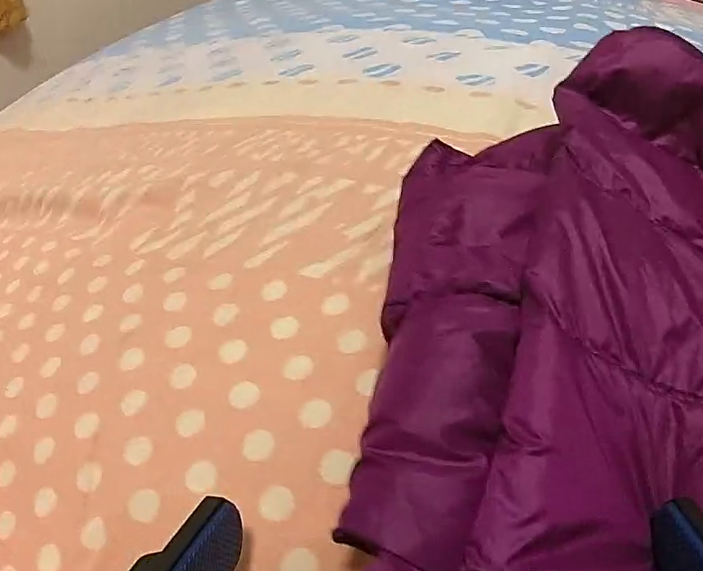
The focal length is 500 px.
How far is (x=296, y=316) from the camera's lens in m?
0.164

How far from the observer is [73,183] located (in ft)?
0.889

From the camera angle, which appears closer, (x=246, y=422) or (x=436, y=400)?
(x=436, y=400)

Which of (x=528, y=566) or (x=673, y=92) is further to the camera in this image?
(x=673, y=92)

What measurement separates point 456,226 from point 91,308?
14.0 centimetres

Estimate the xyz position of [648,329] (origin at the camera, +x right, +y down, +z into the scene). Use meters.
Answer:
(0.074, 0.010, 0.110)

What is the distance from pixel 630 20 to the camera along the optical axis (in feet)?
1.822

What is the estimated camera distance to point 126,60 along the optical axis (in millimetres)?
520

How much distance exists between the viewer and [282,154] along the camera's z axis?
0.259 m

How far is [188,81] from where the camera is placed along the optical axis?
39.9 centimetres

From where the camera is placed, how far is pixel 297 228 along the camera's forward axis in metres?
0.204

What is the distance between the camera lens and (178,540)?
86mm

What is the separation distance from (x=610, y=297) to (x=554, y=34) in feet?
1.459

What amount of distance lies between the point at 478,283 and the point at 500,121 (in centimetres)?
18.1

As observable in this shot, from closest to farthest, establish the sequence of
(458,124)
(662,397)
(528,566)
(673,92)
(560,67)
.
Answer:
1. (528,566)
2. (662,397)
3. (673,92)
4. (458,124)
5. (560,67)

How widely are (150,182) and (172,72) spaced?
0.795 ft

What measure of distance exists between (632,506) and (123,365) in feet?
0.508

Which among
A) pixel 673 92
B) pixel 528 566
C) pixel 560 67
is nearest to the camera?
pixel 528 566

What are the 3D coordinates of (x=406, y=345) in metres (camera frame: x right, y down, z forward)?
(0.014, 0.015, 0.124)

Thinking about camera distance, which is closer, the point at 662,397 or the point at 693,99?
the point at 662,397

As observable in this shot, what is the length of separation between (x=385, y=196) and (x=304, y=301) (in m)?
0.071

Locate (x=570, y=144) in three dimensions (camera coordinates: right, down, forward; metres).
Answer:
(0.068, -0.047, 0.147)

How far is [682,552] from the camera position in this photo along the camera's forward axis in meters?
0.071
